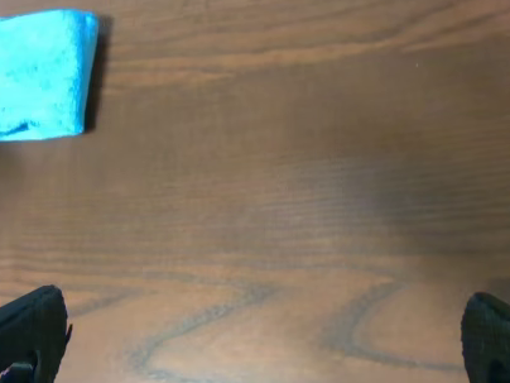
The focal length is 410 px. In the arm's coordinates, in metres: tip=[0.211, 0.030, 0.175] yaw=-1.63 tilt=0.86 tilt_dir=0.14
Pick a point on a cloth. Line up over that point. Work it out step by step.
Cloth: at (6, 95)
Where the gripper would land: (326, 339)
Offset right in the image ~ -0.268 m
Offset up in the image ~ 0.201 m
Image right, in the arm's axes = (cos(yaw), sin(yaw)) = (cos(-1.63), sin(-1.63)) = (-0.059, -0.998)
Image up, in the arm's axes = (-sin(yaw), cos(yaw)) = (0.998, -0.059)
Move = offset right * image right + offset up * image up = -0.268 * (-0.059, -0.998) + 0.201 * (0.998, -0.059) = (0.216, 0.256) m
Goal = tip + move = (0.211, 0.030) + (0.216, 0.256) = (0.427, 0.286) m
Distance to move = sqrt(0.216**2 + 0.256**2) = 0.335 m
Lined up before moving (within 0.02 m)? 0.335 >= 0.02, so no
